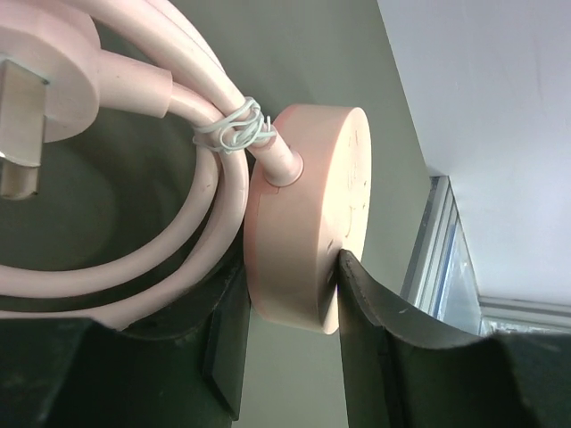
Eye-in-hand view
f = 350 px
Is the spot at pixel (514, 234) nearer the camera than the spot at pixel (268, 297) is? No.
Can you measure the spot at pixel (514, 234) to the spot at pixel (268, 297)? About 49.4 cm.
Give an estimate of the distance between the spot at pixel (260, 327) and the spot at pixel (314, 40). About 16.7 cm.
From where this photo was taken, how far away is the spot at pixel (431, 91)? About 38.8 cm.
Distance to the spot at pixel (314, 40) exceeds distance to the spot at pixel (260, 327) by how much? About 4.0 cm.
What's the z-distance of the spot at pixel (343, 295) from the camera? About 11.1 cm.
